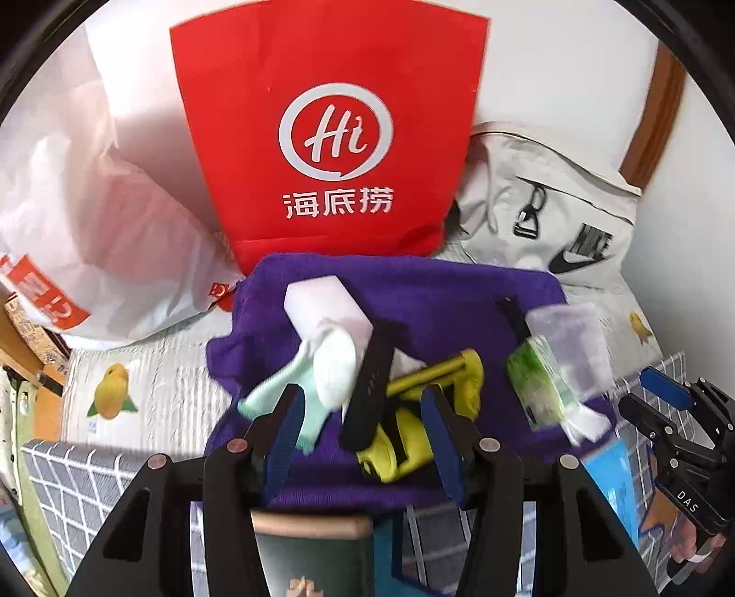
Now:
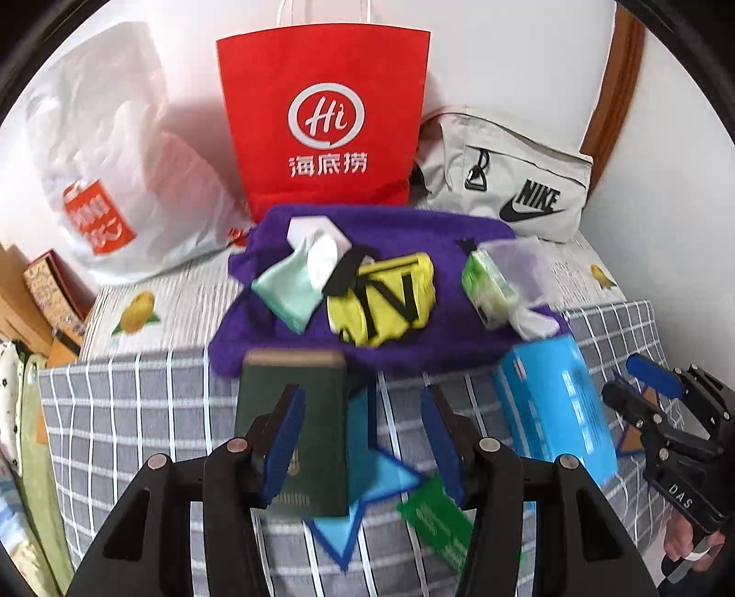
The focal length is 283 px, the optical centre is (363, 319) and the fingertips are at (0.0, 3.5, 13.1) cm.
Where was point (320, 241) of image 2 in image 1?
[329, 339]
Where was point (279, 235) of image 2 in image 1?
[274, 303]
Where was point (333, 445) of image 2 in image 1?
out of view
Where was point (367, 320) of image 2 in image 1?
[395, 450]
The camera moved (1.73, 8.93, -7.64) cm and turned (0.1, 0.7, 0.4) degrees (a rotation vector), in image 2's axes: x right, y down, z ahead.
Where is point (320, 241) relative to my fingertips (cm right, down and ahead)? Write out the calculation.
Same point in image 1: (329, 339)
Lens distortion: small
Corrected for the turn = (329, 339) rotated by (-0.1, -0.7, -0.4) degrees = (326, 340)
Shift in y = 340 − 241 = 99 px
Pixels from centre = 340 − 319 = 21 px
Depth = (focal length × move down − pixels from centre × move ahead) / shift = (283 × 8.93 − 21 × (-7.64)) / 99 = (2527.19 − (-160.44)) / 99 = 2687.63 / 99 = 27.1 cm
Right of the camera ≈ -4.2 cm
Down from the camera ≈ -7.7 cm
From the fingertips = (right, down, depth) − fingertips = (-4.2, -7.7, 27.1) − (0.0, 3.5, 13.1) = (-4.2, -11.2, 14.0) cm
If I closed now, would that point be between the fingertips? no
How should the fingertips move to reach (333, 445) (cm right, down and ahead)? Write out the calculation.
Same point in image 1: out of view, so can't triangulate
Depth ≈ 16.9 cm
Right of the camera ≈ -1.9 cm
Down from the camera ≈ 8.1 cm
From the fingertips = (right, down, depth) − fingertips = (-1.9, 8.1, 16.9) − (0.0, 3.5, 13.1) = (-1.9, 4.6, 3.8) cm
If I closed now, would that point be between the fingertips? no
